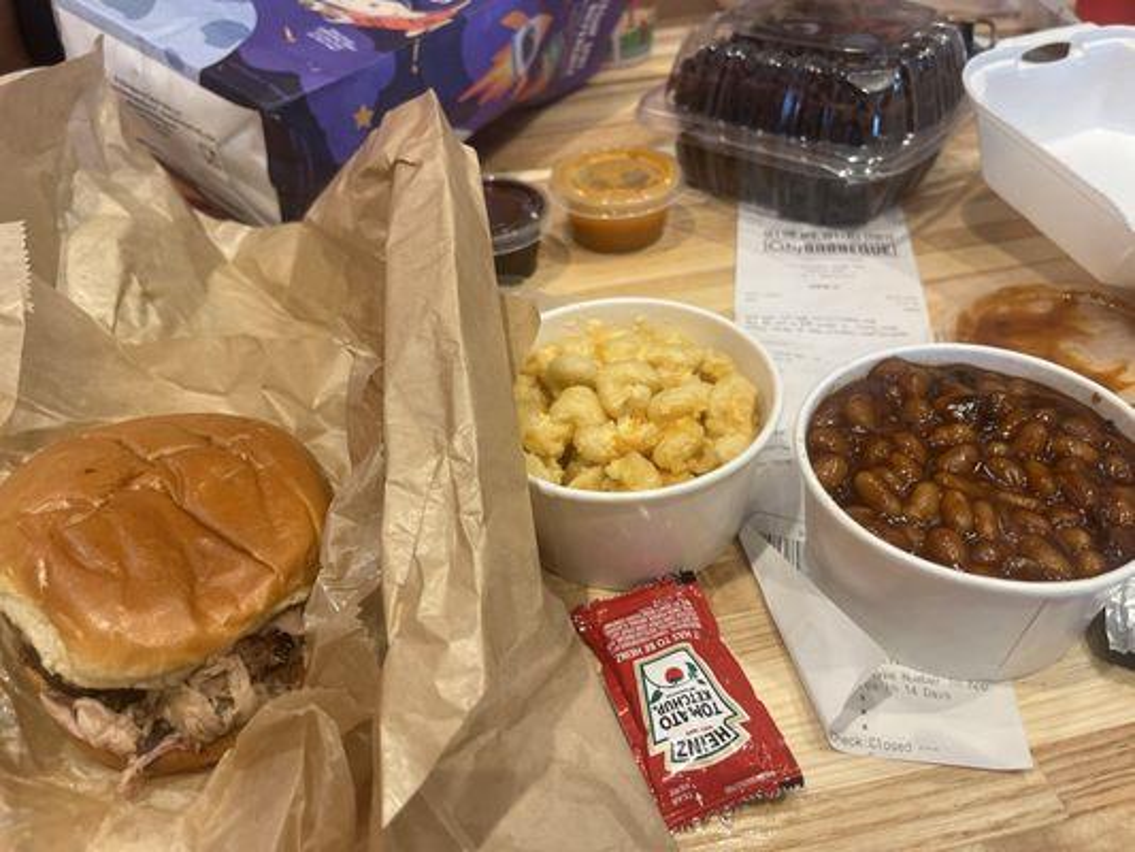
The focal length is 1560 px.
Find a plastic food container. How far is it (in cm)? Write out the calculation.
Position in the image: (659, 512)
Endpoints: (612, 586), (710, 314)
Span in pixels = sqrt((710 - 612)**2 + (586 - 314)**2) = 289 px
Real span ~ 9.9 cm
Distance from the camera = focal length * real span / span in pixels = 1560 * 9.9 / 289 = 53.4 cm
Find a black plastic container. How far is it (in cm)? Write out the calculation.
Position in the image: (514, 226)
Endpoints: (510, 177), (518, 282)
Span in pixels = sqrt((518 - 510)**2 + (282 - 177)**2) = 105 px
Real span ~ 4.6 cm
Distance from the camera = focal length * real span / span in pixels = 1560 * 4.6 / 105 = 68.3 cm
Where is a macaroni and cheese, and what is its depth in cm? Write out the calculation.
Position in the image: (631, 407)
Endpoints: (518, 410), (754, 407)
Span in pixels = sqrt((754 - 518)**2 + (410 - 407)**2) = 236 px
Real span ~ 8.2 cm
Distance from the camera = focal length * real span / span in pixels = 1560 * 8.2 / 236 = 54.2 cm
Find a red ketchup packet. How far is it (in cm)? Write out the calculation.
Position in the image: (684, 703)
Endpoints: (622, 595), (742, 801)
Span in pixels = sqrt((742 - 622)**2 + (801 - 595)**2) = 238 px
Real span ~ 7.6 cm
Distance from the camera = focal length * real span / span in pixels = 1560 * 7.6 / 238 = 49.8 cm
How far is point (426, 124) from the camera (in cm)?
52.3
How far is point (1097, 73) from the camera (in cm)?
72.0
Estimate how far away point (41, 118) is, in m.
0.570
